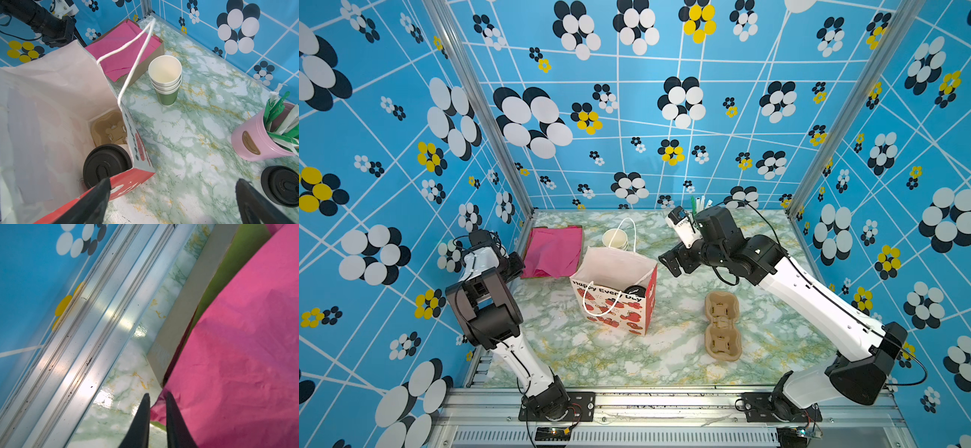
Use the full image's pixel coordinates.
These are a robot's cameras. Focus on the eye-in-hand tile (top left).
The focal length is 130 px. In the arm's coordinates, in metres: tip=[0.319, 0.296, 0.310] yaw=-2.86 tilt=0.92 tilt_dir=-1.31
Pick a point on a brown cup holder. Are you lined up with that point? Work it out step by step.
Brown cup holder: pixel (109, 128)
Where the gripper would land, going straight down: (165, 183)
Error right in the image ≈ -0.185 m
Error up in the image ≈ 0.144 m
Image right, in the arm's axes = (cos(yaw), sin(yaw)) = (cos(-2.86), sin(-2.86)) = (-0.961, -0.278)
Image up, in the arm's axes = (-sin(yaw), cos(yaw)) = (0.278, -0.961)
Move = error right · image right + error up · image up = -0.185 · (-0.961, -0.278) + 0.144 · (0.278, -0.961) = (0.218, -0.087) m
New position = tip + move = (0.319, 0.296) + (0.218, -0.087) = (0.537, 0.209) m
Length of the move = √(0.218² + (-0.087)²) = 0.235 m
Lined up (within 0.02 m)? 0.235 ≥ 0.02, so no
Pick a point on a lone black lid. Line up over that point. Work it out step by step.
Lone black lid: pixel (283, 186)
Where the gripper would land, going straight down: (165, 183)
Error right in the image ≈ 0.293 m
Error up in the image ≈ -0.003 m
Image right, in the arm's axes = (cos(yaw), sin(yaw)) = (cos(-2.86), sin(-2.86)) = (-0.961, -0.278)
Image up, in the arm's axes = (-sin(yaw), cos(yaw)) = (0.278, -0.961)
Move = error right · image right + error up · image up = 0.293 · (-0.961, -0.278) + (-0.003) · (0.278, -0.961) = (-0.282, -0.079) m
New position = tip + move = (0.319, 0.296) + (-0.282, -0.079) = (0.037, 0.217) m
Length of the move = √((-0.282)² + (-0.079)²) = 0.293 m
Already lined up (within 0.02 m)? 0.293 ≥ 0.02, so no
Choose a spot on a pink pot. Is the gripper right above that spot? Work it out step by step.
Pink pot: pixel (257, 140)
Where the gripper would land, going straight down: (165, 183)
Error right in the image ≈ 0.199 m
Error up in the image ≈ 0.082 m
Image right, in the arm's axes = (cos(yaw), sin(yaw)) = (cos(-2.86), sin(-2.86)) = (-0.961, -0.278)
Image up, in the arm's axes = (-sin(yaw), cos(yaw)) = (0.278, -0.961)
Move = error right · image right + error up · image up = 0.199 · (-0.961, -0.278) + 0.082 · (0.278, -0.961) = (-0.168, -0.134) m
New position = tip + move = (0.319, 0.296) + (-0.168, -0.134) = (0.151, 0.162) m
Length of the move = √((-0.168)² + (-0.134)²) = 0.215 m
Lined up (within 0.02 m)? 0.215 ≥ 0.02, so no
